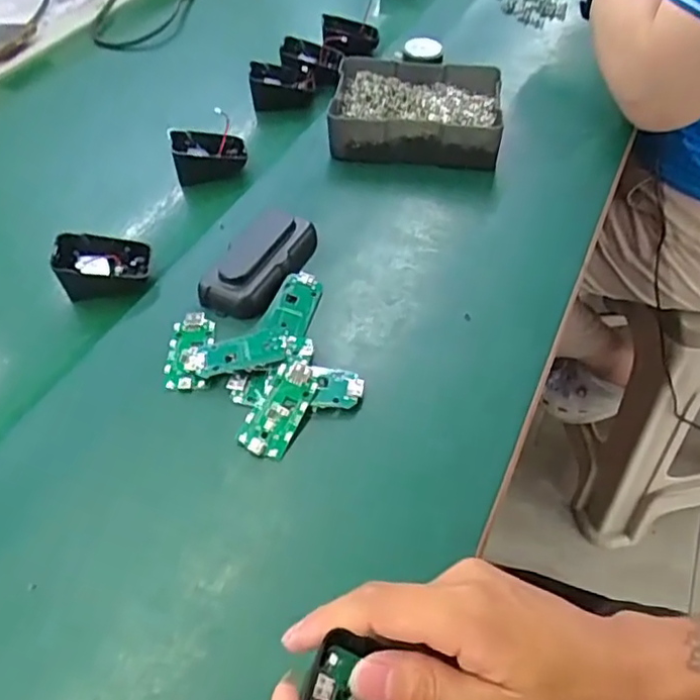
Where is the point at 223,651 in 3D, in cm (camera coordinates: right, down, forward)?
(-6.3, 15.1, 33.9)

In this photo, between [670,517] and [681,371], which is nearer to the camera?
[681,371]

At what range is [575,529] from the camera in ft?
3.628

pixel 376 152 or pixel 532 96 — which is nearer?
pixel 376 152

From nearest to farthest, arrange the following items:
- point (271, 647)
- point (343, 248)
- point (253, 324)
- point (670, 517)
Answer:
point (271, 647) → point (253, 324) → point (343, 248) → point (670, 517)

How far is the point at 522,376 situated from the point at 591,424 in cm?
69.5

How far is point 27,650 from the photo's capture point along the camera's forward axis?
0.345 metres

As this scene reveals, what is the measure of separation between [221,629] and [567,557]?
0.883 metres

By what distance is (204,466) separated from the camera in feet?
1.337

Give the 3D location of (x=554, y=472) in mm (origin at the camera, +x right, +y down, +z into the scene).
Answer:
(371, 221, 1179)

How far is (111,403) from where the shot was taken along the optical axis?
0.441 metres

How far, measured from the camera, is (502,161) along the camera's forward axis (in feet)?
1.942

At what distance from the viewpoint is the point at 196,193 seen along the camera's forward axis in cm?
58.8

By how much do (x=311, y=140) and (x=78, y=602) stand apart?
46.5 centimetres

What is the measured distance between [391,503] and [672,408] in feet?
2.084

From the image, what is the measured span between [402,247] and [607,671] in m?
0.347

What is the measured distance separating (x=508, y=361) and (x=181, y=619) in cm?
26.1

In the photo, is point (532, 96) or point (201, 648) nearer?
point (201, 648)

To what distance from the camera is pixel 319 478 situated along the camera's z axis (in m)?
0.402

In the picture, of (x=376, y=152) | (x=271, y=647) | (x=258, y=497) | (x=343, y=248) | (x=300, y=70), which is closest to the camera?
(x=271, y=647)

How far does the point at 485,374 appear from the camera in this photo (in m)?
0.449

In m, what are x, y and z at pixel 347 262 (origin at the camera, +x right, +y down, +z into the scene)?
(-0.002, -0.071, 0.522)

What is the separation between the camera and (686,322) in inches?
30.80
